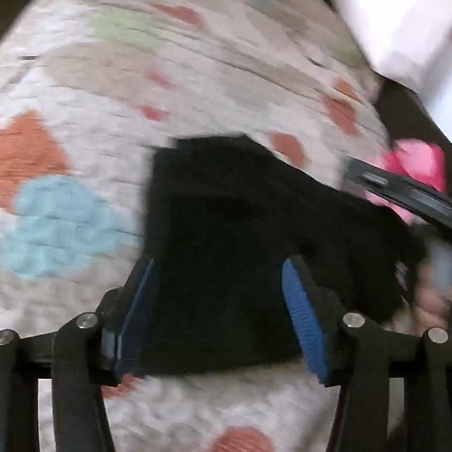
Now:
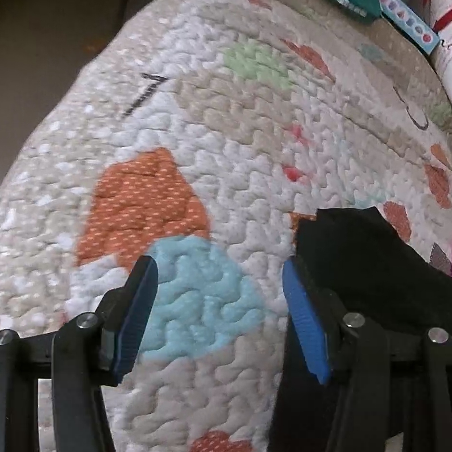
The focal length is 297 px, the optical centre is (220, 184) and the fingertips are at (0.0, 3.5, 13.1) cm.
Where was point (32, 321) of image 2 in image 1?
out of view
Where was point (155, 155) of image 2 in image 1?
[25, 116]
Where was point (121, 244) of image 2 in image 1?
[0, 189]
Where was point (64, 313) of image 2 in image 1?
out of view
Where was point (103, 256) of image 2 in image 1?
out of view
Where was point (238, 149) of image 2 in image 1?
[98, 100]
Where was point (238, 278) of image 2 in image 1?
[96, 205]
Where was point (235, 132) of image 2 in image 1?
[95, 87]
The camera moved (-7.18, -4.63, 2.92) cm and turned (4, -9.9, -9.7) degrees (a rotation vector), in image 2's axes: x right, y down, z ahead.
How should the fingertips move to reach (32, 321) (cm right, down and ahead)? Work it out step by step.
Same point in image 1: out of view, so can't triangulate
Estimated depth ≈ 13.9 cm
Right of the camera ≈ -11.4 cm
Down from the camera ≈ 8.3 cm
From the fingertips = (right, down, depth) − fingertips = (-11.4, 8.3, 13.9) − (0.0, 3.5, 13.1) = (-11.4, 4.8, 0.8) cm
If I closed now, would that point be between the fingertips? no
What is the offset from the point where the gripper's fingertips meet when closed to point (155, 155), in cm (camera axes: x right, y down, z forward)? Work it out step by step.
Same point in image 1: (25, 116)
Lens distortion: too large to triangulate
Estimated depth ≈ 21.7 cm
Right of the camera ≈ -4.9 cm
Down from the camera ≈ -2.2 cm
From the fingertips = (right, down, depth) − fingertips = (-4.9, -2.2, 21.7) − (0.0, 3.5, 13.1) = (-4.9, -5.7, 8.6) cm
If I closed now, would that point be between the fingertips? no
